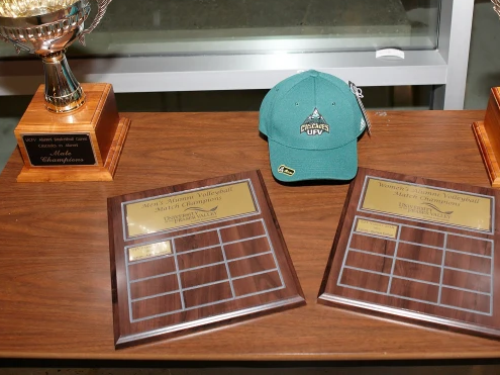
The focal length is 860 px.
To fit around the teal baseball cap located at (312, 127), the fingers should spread 0.2 m.
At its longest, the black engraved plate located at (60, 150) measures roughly 0.1 m.
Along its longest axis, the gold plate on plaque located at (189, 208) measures 0.2 m.
